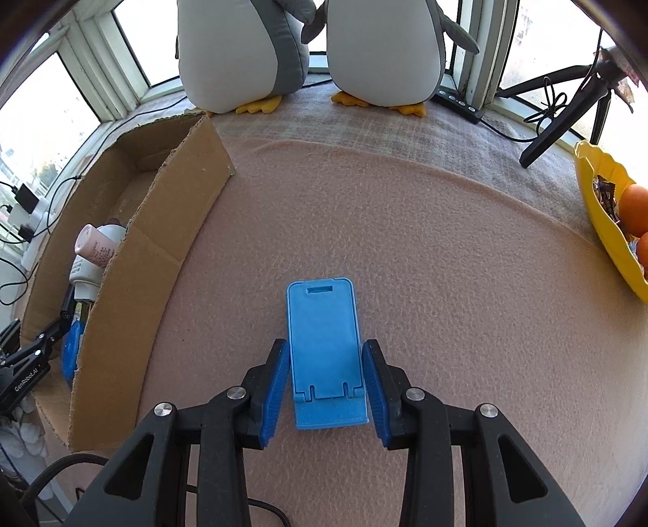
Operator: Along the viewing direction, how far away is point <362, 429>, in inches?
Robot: 4.7 in
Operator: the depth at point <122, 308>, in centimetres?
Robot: 11.1 cm
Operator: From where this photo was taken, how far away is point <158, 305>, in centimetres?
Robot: 14.5 cm
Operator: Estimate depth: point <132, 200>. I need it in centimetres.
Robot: 20.1 cm
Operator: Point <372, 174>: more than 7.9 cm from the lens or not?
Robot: Yep
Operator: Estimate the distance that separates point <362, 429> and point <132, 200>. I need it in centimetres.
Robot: 29.5 cm
